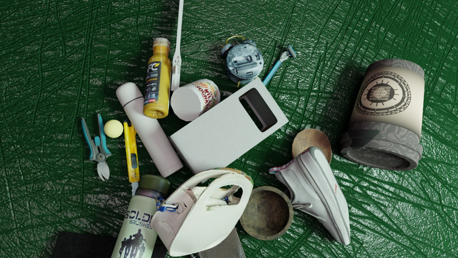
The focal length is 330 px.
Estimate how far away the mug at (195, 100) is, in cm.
73.4
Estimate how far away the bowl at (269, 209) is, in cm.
75.5
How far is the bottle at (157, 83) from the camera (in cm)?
73.1
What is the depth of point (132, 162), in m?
0.730
